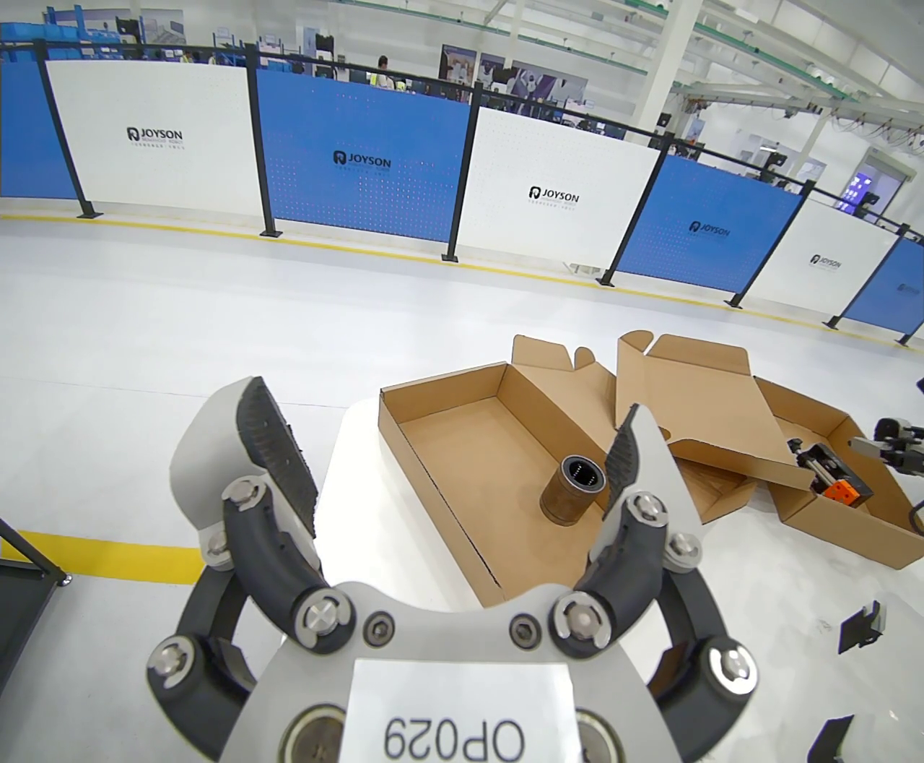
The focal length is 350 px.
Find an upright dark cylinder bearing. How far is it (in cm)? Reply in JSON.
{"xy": [572, 492], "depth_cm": 36.5}
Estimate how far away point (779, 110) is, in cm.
673.9
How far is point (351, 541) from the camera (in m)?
0.340
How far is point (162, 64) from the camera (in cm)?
184.1
